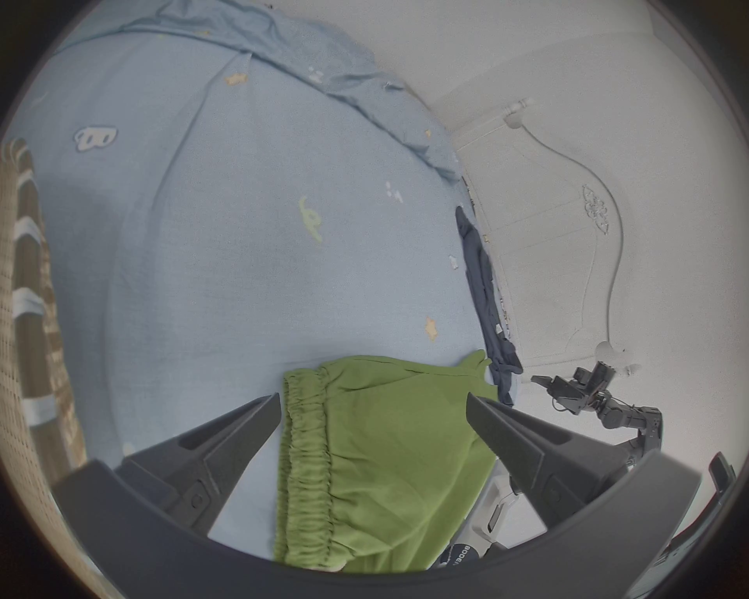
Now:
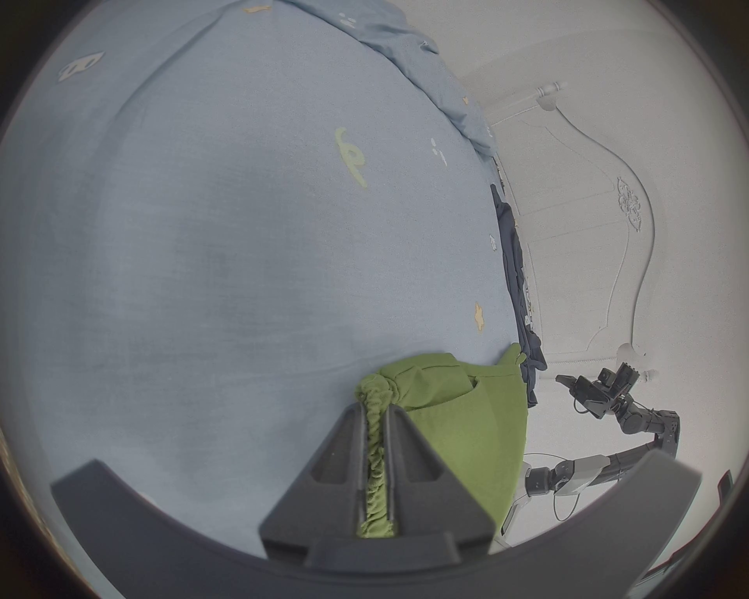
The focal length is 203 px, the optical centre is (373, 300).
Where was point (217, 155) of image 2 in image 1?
[222, 236]
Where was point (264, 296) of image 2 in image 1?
[256, 320]
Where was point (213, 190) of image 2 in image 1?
[223, 260]
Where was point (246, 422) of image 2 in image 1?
[246, 391]
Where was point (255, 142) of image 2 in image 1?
[244, 223]
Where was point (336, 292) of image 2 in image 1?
[300, 316]
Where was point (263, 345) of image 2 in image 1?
[256, 347]
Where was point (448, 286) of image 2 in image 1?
[394, 306]
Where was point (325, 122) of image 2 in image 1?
[291, 195]
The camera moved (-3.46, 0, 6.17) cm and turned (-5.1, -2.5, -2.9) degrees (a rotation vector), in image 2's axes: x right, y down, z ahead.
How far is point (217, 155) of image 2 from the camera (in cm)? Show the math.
Match in image 1: (222, 236)
Lens distortion: too large to triangulate
Depth ~ 6.4 cm
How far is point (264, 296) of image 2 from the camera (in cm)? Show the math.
Match in image 1: (256, 320)
Lens distortion: too large to triangulate
Depth ~ 7.7 cm
